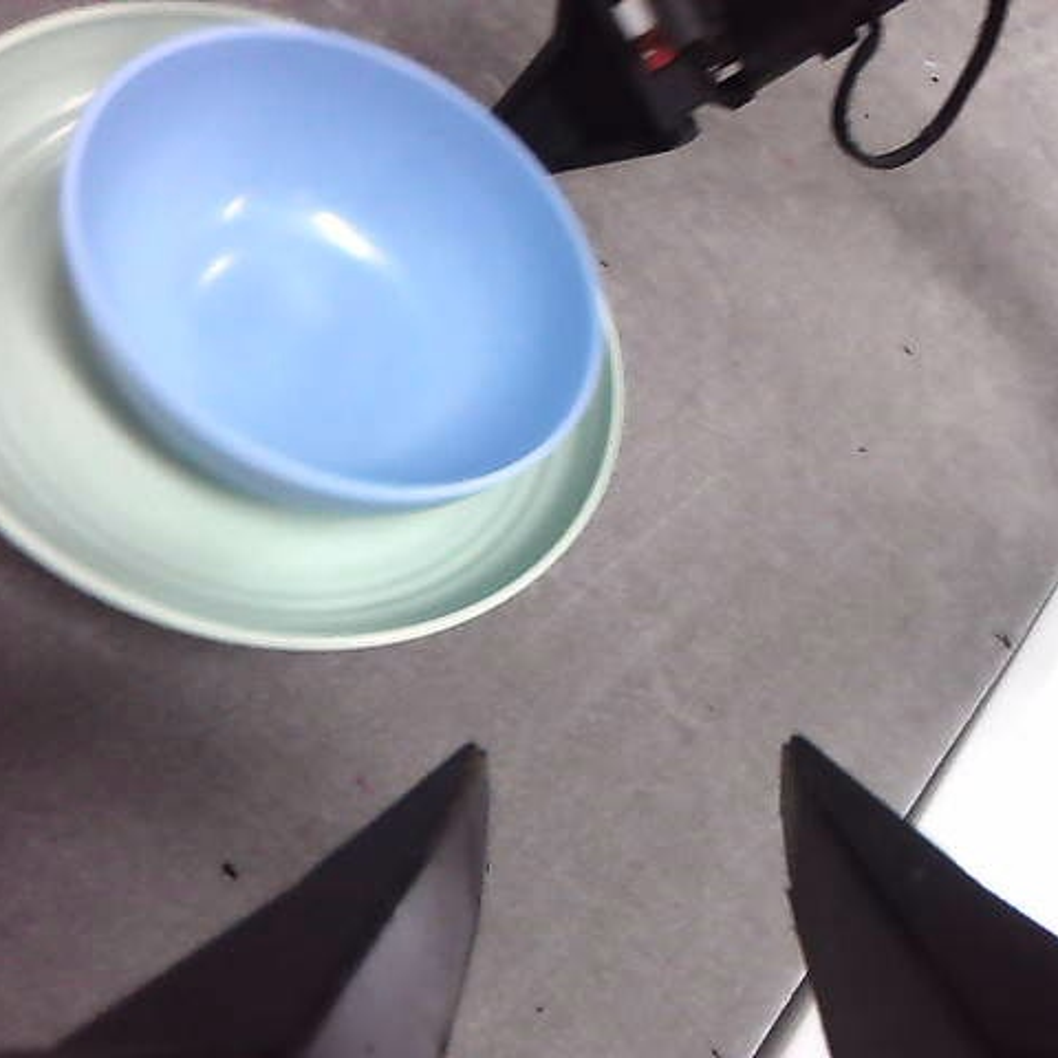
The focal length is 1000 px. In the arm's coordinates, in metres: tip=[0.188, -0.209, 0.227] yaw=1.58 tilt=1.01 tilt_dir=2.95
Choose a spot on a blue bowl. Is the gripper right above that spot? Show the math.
Blue bowl: pixel (336, 281)
Spot straight below the gripper: (419, 1042)
Gap right in the picture: about -0.065 m
Gap up in the picture: about 0.215 m
Picture right, in the arm's axes = (cos(yaw), sin(yaw)) = (cos(1.58), sin(1.58)) = (-0.009, 1.000)
Picture up, in the arm's axes = (-sin(yaw), cos(yaw)) = (-1.000, -0.009)
Move = gap right * picture right + gap up * picture up = -0.065 * (-0.009, 1.000) + 0.215 * (-1.000, -0.009) = (-0.214, -0.067) m
Target = tip + move = (0.188, -0.209) + (-0.214, -0.067) = (-0.026, -0.276) m
Distance to move = sqrt((-0.214)^2 + (-0.067)^2) = 0.224 m
Lined up (within 0.02 m)? 0.224 >= 0.02, so no
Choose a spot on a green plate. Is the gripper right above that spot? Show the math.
Green plate: pixel (27, 430)
Spot straight below the gripper: (419, 1042)
Gap right in the picture: about -0.136 m
Gap up in the picture: about 0.140 m
Picture right, in the arm's axes = (cos(yaw), sin(yaw)) = (cos(1.58), sin(1.58)) = (-0.009, 1.000)
Picture up, in the arm's axes = (-sin(yaw), cos(yaw)) = (-1.000, -0.009)
Move = gap right * picture right + gap up * picture up = -0.136 * (-0.009, 1.000) + 0.140 * (-1.000, -0.009) = (-0.139, -0.137) m
Target = tip + move = (0.188, -0.209) + (-0.139, -0.137) = (0.049, -0.346) m
Distance to move = sqrt((-0.139)^2 + (-0.137)^2) = 0.195 m
Lined up (within 0.02 m)? 0.195 >= 0.02, so no
